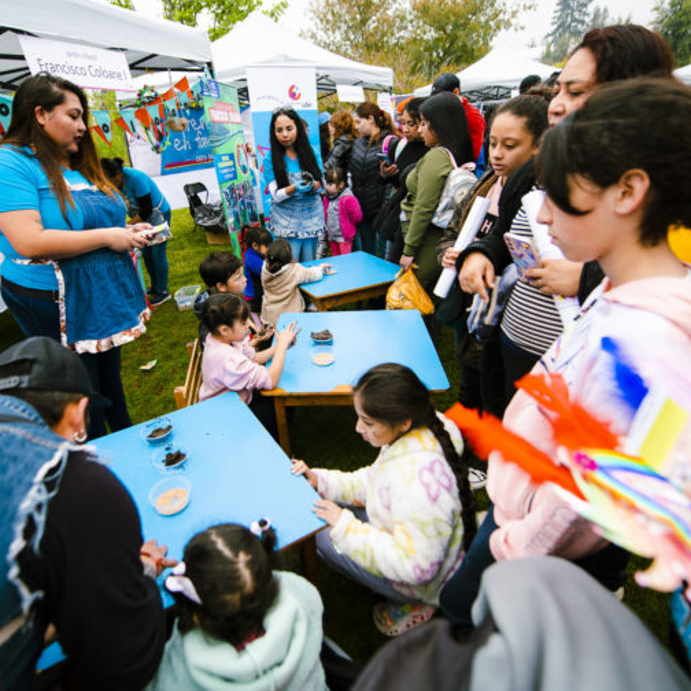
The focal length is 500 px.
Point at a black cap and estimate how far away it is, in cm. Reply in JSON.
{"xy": [34, 369], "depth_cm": 99.0}
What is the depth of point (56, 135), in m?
1.681
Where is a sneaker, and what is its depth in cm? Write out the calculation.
Position in the image: (401, 617)
Opposite edges: (374, 621), (435, 612)
Span in the image = sqrt((435 - 374)^2 + (621 - 612)^2) = 62 px
Physical span: about 18.9 cm
Depth = focal length * physical span / span in the image = 500 * 18.9 / 62 = 152.4 cm
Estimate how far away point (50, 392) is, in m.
0.995
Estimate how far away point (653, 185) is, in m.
0.832
